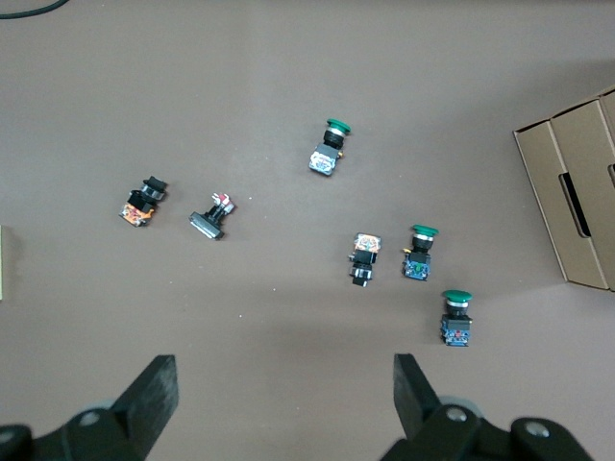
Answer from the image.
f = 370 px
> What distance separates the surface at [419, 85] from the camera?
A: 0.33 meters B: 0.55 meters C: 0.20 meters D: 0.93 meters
B
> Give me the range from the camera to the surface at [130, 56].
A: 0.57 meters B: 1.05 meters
A
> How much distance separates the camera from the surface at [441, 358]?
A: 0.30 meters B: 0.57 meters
B
